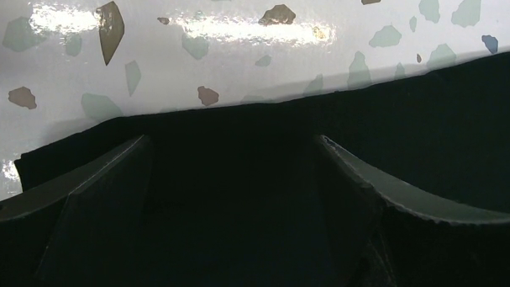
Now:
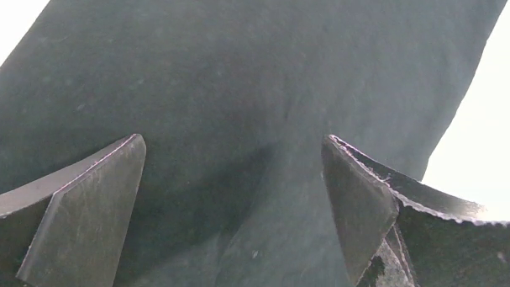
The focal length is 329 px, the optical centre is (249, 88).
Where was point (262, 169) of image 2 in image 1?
out of view
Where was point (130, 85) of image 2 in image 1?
out of view
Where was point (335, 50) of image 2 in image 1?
out of view
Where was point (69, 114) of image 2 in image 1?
out of view
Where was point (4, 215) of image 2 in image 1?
on the gripper
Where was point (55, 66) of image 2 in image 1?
out of view
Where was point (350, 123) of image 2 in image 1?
out of view
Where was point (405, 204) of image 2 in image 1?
on the gripper
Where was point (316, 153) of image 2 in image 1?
out of view
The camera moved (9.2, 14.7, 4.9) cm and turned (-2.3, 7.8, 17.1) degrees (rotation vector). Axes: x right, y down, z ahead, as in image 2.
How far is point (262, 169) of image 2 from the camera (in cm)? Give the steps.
Same point in image 1: out of view, so can't triangulate
Depth ≈ 17.1 cm
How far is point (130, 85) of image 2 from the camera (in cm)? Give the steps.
Same point in image 1: out of view, so can't triangulate
Depth ≈ 14.2 cm
